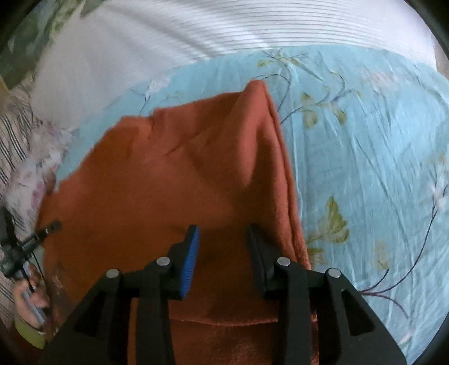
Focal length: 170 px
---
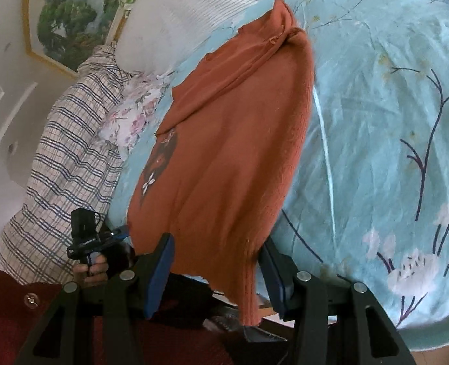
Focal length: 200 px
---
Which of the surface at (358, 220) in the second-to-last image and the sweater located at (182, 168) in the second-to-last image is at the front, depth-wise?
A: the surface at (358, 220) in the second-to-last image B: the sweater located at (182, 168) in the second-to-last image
A
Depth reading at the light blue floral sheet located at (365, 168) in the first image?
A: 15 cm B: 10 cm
B
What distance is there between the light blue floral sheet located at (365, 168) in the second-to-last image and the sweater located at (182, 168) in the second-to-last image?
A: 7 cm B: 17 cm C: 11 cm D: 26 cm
B
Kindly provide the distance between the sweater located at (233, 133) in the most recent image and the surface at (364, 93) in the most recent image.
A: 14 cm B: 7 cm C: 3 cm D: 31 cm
A
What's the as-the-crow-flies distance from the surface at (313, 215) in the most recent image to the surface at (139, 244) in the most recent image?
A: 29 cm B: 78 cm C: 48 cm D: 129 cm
A
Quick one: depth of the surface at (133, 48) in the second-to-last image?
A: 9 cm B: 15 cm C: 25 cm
C
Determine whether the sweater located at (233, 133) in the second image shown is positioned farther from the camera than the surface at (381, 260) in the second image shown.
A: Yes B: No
A
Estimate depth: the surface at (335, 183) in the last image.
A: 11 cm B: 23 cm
A
